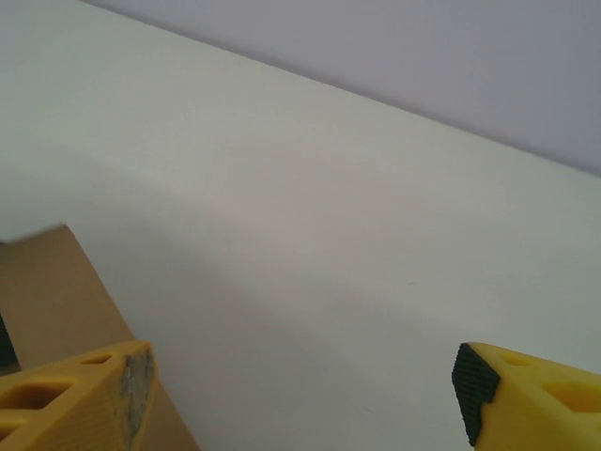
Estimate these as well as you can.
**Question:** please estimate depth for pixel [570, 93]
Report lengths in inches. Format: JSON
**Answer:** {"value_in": 17}

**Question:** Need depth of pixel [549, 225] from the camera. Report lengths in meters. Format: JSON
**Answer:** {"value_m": 0.41}

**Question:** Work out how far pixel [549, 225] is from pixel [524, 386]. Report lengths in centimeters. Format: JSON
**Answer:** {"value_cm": 42}

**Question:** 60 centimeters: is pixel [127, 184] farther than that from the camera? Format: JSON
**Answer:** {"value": false}

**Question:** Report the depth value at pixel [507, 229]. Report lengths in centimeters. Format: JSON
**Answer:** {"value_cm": 40}

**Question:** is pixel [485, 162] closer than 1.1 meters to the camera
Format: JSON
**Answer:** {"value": true}

